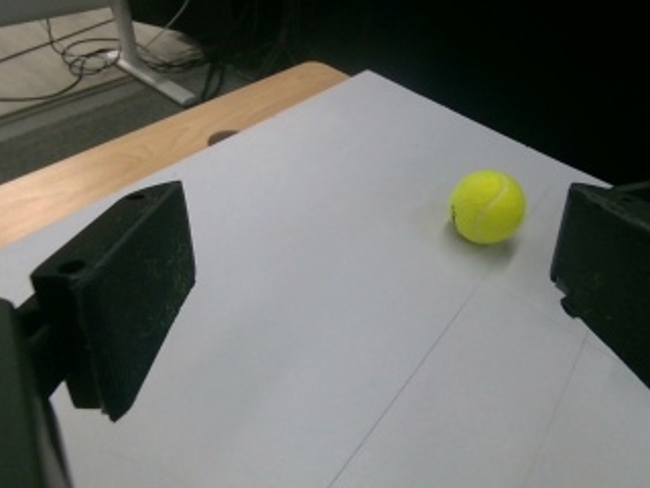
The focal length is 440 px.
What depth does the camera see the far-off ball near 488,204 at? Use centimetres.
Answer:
Along the camera's viewing axis, the far-off ball near 488,204 is 36.7 cm out.
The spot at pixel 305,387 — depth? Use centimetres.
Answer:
The spot at pixel 305,387 appears at a camera distance of 29.2 cm.
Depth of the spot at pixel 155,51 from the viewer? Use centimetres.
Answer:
The distance between the lens and the spot at pixel 155,51 is 207.6 cm.
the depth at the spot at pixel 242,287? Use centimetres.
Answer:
The spot at pixel 242,287 has a depth from the camera of 34.3 cm.
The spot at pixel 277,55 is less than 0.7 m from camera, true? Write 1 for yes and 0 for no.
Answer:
0
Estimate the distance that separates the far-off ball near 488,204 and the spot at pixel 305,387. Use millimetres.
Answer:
The distance from the far-off ball near 488,204 to the spot at pixel 305,387 is 212 mm.
